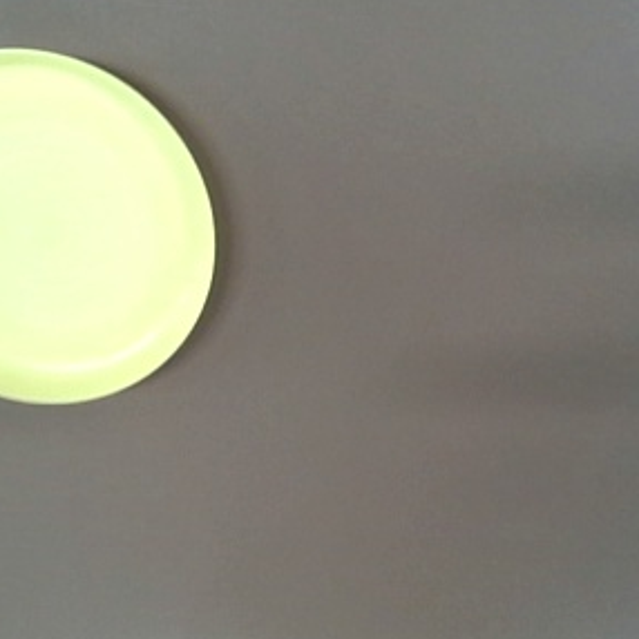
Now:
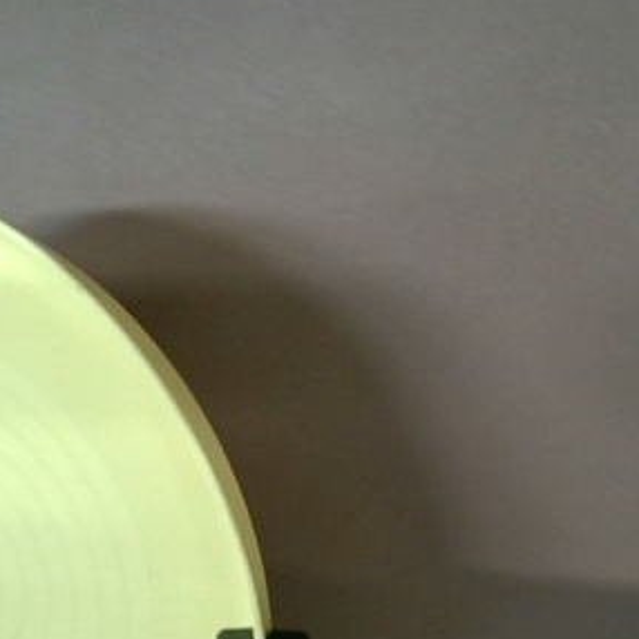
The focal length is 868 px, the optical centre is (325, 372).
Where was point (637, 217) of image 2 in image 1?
[278, 12]
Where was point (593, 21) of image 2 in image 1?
out of view
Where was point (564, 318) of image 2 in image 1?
[250, 58]
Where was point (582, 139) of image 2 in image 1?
out of view
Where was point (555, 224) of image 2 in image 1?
[243, 15]
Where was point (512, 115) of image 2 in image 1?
out of view
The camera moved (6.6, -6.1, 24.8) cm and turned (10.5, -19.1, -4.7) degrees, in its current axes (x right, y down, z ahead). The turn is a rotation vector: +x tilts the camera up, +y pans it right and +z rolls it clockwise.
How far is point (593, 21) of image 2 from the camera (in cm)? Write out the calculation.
Match in image 1: out of view, so can't triangulate
Estimated depth: about 17.6 cm
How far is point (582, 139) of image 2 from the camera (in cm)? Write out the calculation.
Match in image 1: out of view, so can't triangulate
Estimated depth: about 18.1 cm
